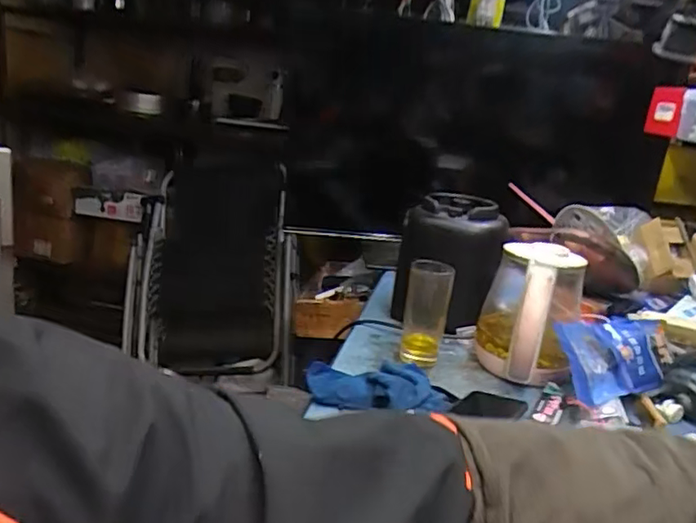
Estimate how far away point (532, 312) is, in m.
0.816
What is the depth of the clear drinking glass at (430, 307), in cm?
89.6
